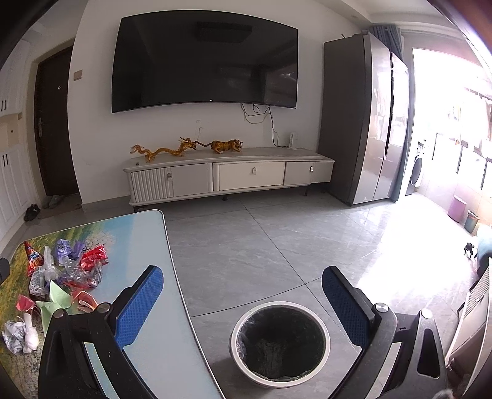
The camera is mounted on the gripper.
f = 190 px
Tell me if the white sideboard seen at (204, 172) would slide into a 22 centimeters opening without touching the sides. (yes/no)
no

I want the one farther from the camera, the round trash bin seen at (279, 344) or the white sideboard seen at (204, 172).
The white sideboard is deeper.

